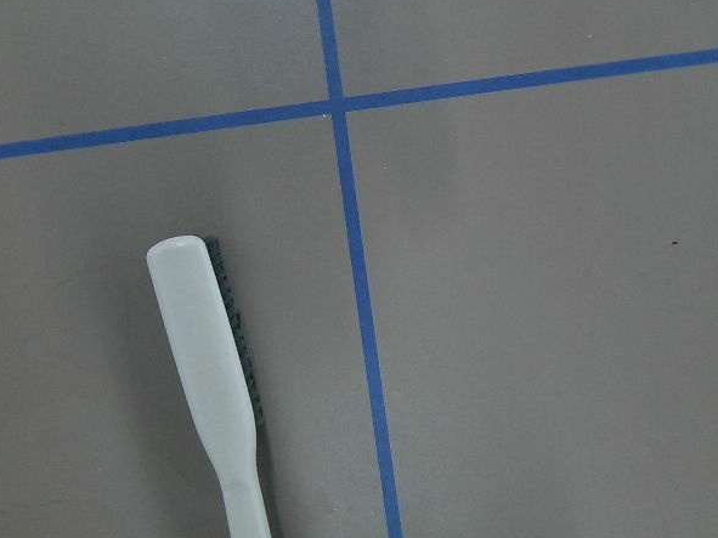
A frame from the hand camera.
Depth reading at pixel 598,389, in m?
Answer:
0.411
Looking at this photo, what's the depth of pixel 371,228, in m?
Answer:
0.404
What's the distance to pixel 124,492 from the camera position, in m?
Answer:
0.402
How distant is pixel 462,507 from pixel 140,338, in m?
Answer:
0.264
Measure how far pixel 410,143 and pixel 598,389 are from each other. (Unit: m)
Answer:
0.225
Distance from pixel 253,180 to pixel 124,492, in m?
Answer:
0.244
